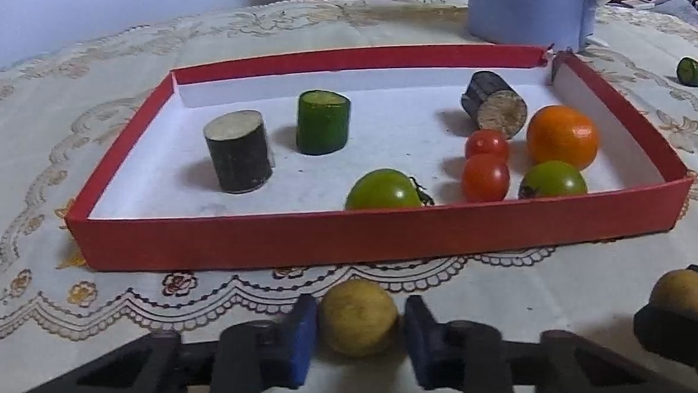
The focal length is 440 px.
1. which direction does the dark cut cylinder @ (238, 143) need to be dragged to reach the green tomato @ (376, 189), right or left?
right
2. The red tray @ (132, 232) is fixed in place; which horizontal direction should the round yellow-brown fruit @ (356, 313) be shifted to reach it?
left
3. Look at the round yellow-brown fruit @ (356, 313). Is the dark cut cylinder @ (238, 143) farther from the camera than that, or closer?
farther
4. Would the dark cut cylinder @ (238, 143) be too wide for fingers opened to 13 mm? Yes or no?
yes
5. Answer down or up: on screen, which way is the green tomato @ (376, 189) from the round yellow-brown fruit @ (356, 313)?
up
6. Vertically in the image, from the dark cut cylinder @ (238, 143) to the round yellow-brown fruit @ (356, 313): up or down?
down
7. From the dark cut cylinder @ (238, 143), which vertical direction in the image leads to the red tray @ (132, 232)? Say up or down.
down
